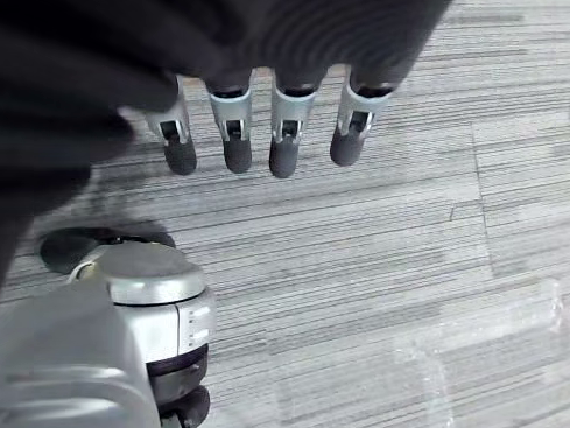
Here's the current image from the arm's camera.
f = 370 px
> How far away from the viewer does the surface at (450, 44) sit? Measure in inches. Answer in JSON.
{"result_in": 29.4}
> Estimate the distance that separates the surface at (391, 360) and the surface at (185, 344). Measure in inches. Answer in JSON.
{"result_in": 20.4}
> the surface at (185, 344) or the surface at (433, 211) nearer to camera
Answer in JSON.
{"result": "surface at (185, 344)"}
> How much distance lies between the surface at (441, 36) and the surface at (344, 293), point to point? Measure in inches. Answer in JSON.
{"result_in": 20.3}
